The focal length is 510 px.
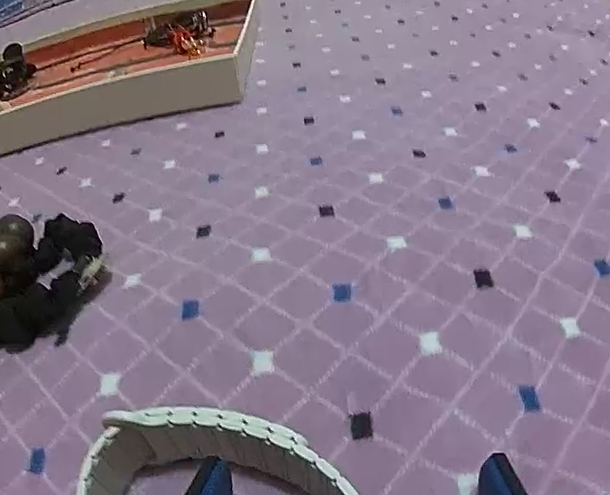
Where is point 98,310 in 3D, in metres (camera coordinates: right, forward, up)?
(-0.079, 0.183, -0.022)

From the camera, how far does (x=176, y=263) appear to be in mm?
200

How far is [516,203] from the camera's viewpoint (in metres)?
0.212

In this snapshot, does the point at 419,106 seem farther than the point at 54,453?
Yes

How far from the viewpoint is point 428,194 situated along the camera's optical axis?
22.2cm

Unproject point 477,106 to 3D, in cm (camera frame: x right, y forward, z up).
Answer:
(10.4, 29.6, 9.1)

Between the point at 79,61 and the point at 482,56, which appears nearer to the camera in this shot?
the point at 482,56

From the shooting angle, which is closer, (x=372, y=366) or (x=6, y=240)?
(x=372, y=366)

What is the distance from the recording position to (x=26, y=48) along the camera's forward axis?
50.1 cm

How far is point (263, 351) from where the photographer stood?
158 mm

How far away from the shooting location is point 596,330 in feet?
0.498

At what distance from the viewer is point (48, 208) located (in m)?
0.263

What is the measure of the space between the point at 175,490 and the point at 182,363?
4.3 cm

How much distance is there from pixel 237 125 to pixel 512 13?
36.2 centimetres

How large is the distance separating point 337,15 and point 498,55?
0.601ft

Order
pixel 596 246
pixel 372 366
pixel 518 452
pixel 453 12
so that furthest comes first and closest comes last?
pixel 453 12, pixel 596 246, pixel 372 366, pixel 518 452

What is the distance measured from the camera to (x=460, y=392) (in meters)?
0.140

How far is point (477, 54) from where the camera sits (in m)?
0.370

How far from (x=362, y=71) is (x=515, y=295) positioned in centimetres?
23.5

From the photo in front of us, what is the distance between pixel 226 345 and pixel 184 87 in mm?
219

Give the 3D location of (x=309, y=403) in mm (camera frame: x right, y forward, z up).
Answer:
(1, 142, -45)

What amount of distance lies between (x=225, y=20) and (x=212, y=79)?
0.757 ft

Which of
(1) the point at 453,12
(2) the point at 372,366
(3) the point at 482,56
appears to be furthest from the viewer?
(1) the point at 453,12
